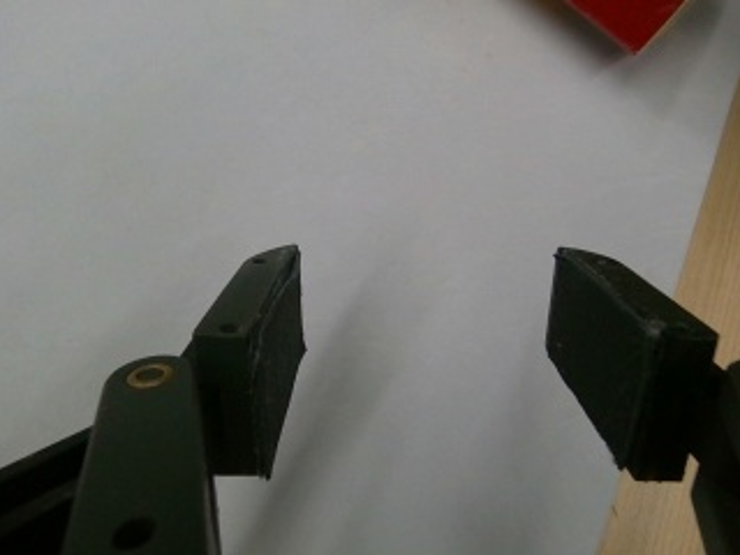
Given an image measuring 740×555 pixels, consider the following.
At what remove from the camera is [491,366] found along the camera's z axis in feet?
0.500

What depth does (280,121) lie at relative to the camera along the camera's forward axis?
6.74 inches

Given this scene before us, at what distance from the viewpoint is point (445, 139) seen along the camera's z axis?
17.8 centimetres

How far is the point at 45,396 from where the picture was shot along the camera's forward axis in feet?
0.437

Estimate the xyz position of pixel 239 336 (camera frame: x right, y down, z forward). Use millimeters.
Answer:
(-18, 8, 70)

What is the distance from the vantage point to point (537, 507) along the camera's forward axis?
5.53 inches

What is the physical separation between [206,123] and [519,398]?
13.3cm

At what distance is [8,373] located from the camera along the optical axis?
13.4cm

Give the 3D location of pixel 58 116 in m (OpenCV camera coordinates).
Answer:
(-0.099, -0.051, 0.161)

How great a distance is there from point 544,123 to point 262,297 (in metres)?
0.147

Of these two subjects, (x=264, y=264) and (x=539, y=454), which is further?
(x=539, y=454)

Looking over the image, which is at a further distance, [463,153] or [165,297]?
[463,153]

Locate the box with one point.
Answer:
[625, 19]

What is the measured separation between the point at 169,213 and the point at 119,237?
1.6 centimetres

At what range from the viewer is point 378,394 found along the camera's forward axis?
145 millimetres

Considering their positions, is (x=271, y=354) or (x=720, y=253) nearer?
(x=271, y=354)

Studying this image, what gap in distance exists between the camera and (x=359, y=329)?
151mm
